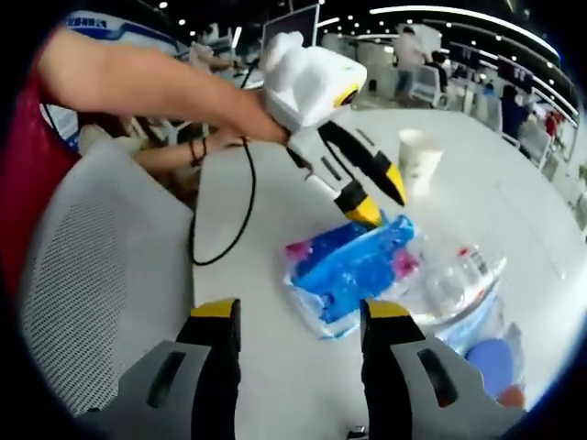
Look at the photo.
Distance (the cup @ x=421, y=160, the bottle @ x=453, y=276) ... 16.0 cm
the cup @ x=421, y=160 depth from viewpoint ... 21.6 cm
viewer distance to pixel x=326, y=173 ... 16.7 cm
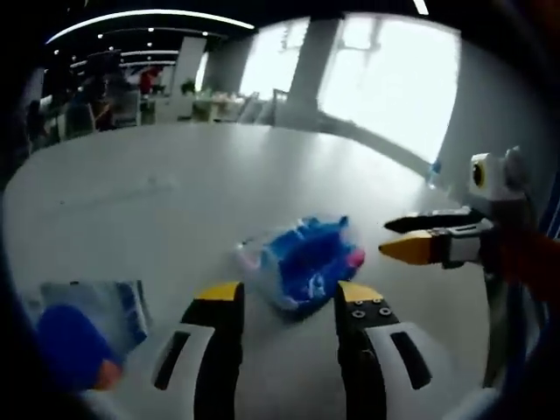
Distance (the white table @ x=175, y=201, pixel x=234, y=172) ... 15.0 cm
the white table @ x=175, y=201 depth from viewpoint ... 23.6 cm
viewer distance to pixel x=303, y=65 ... 229.8 cm
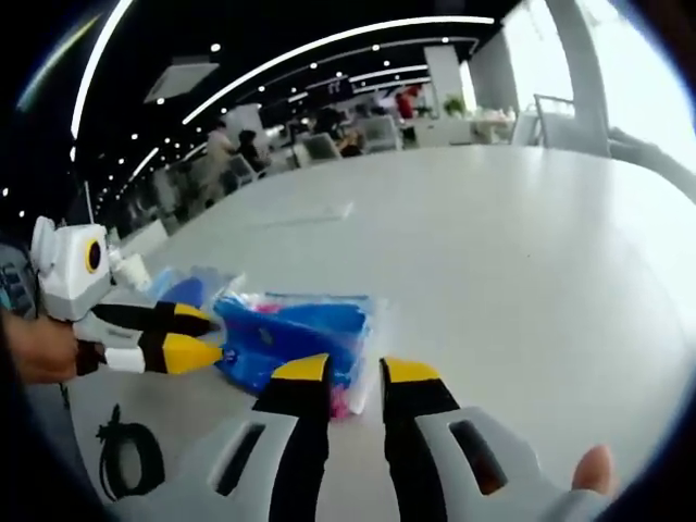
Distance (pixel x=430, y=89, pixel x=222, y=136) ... 428.3 cm
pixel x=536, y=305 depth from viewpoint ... 14.1 cm
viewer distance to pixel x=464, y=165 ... 49.6 cm
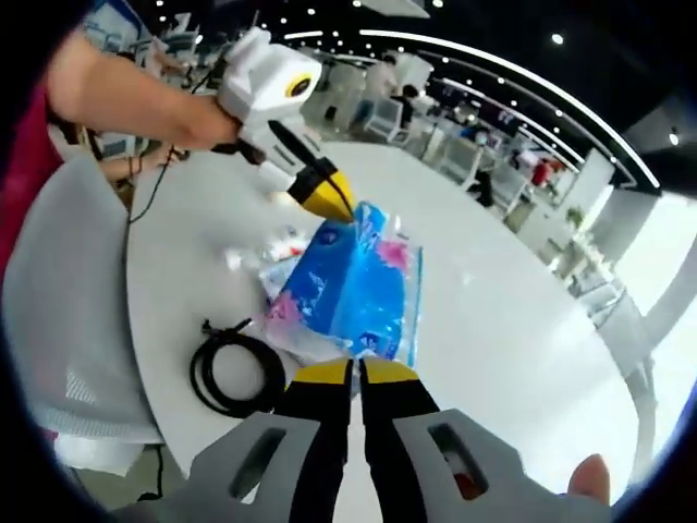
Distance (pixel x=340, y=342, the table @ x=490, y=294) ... 45.8 cm
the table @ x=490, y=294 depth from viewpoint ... 46.3 cm
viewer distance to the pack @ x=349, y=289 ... 16.0 cm
